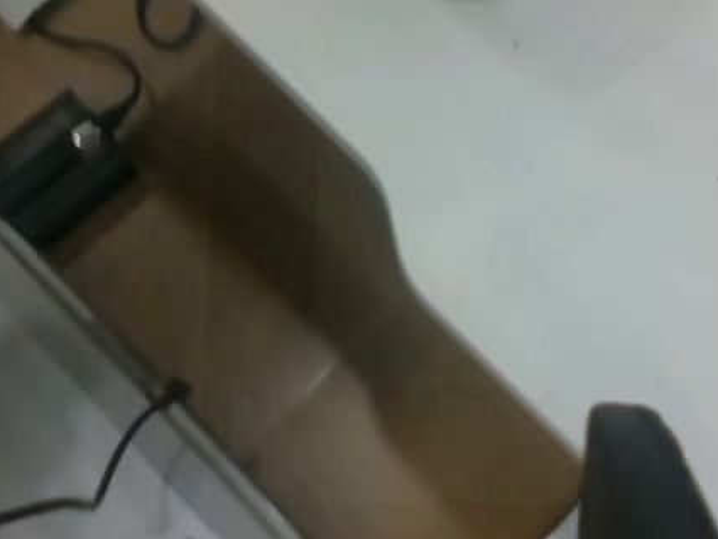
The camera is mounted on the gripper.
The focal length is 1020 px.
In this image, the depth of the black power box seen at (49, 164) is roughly 130.3 cm.
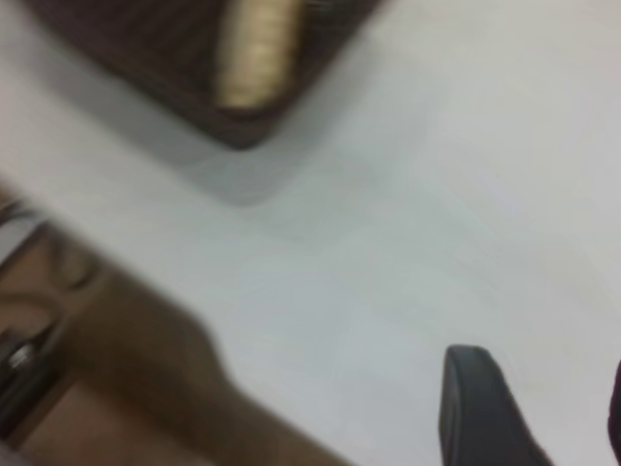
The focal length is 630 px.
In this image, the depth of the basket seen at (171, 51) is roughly 51.1 cm.
